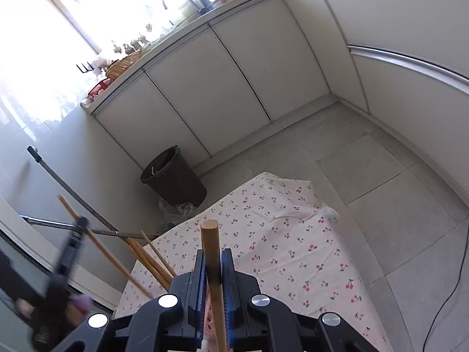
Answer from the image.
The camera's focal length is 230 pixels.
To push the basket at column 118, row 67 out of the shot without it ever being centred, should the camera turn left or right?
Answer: right
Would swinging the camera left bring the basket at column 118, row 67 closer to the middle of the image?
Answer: yes
